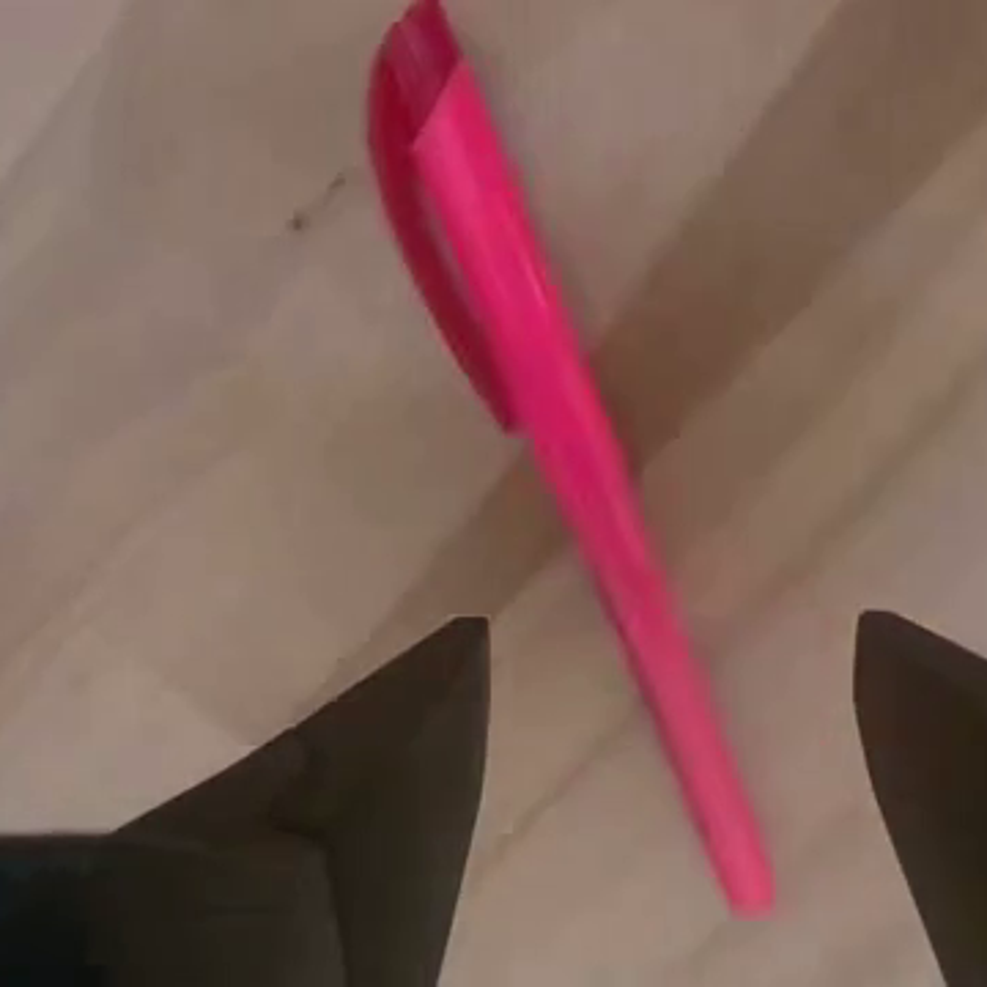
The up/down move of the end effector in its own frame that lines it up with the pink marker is 2.1 inches up.
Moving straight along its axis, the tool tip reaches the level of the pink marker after 1.0 inches.
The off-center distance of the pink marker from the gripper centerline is 1.1 inches to the left.
